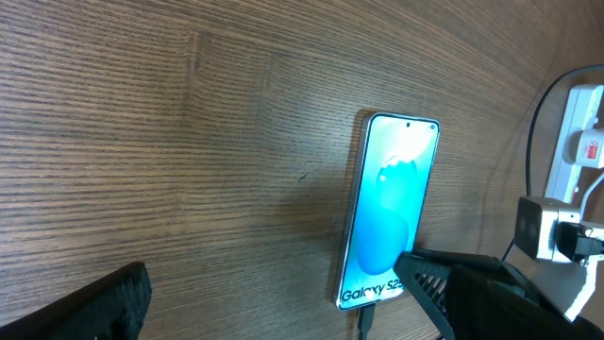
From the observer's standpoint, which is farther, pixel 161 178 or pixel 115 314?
pixel 161 178

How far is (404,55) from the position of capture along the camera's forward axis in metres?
0.207

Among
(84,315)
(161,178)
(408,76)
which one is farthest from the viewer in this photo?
(408,76)

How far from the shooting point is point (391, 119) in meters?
0.202

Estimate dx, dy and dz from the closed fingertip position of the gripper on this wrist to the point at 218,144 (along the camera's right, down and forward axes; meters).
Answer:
(-0.039, -0.046, 0.052)

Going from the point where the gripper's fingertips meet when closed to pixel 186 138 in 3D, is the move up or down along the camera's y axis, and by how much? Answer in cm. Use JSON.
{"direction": "up", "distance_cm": 4.8}

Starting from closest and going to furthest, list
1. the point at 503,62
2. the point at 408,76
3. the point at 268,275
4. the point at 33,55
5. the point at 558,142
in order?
the point at 33,55
the point at 268,275
the point at 408,76
the point at 503,62
the point at 558,142

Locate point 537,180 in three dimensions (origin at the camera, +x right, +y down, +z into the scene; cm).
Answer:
(33.4, 1.4, 43.0)

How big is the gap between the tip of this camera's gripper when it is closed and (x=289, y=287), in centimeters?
11.2

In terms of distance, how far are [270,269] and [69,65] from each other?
5.51 inches

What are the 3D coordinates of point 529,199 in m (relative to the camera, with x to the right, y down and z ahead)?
(0.172, 0.022, 0.228)

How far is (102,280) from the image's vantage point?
77mm

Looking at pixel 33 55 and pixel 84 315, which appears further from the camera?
pixel 33 55

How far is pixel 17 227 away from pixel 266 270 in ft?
0.385

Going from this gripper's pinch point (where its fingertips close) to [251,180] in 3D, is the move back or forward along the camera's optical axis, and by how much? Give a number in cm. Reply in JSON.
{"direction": "forward", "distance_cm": 6.8}

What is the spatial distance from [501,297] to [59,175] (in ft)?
0.485

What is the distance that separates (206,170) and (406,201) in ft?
0.507

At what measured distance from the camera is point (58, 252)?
0.120 m

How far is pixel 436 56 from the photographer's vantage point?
227 millimetres

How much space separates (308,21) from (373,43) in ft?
0.166

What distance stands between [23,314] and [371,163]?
0.612ft

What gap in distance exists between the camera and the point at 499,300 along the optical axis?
0.233 feet

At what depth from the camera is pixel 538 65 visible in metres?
0.336

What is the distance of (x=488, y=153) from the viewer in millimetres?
317

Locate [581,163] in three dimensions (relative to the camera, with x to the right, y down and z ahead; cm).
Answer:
(38.6, -1.0, 41.8)

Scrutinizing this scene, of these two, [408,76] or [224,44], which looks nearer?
[224,44]

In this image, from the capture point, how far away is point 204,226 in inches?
6.06
